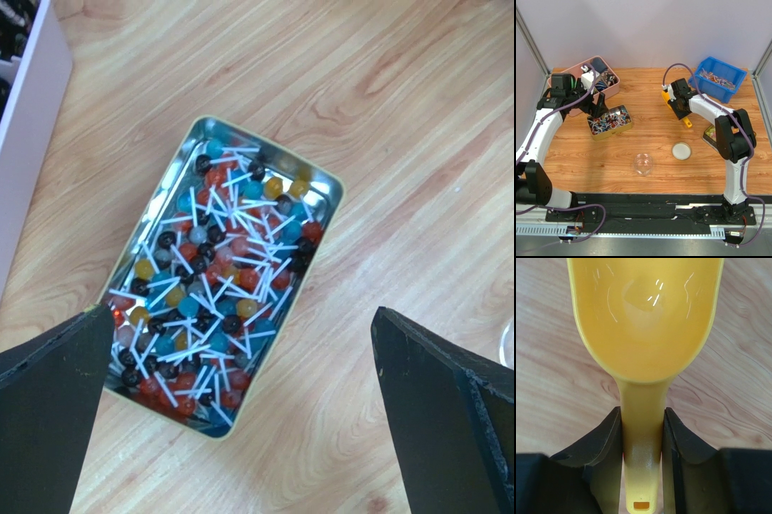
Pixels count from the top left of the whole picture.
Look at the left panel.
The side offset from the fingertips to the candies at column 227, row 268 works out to 1.3 centimetres left.
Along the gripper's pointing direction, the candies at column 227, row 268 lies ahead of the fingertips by 13.1 centimetres.
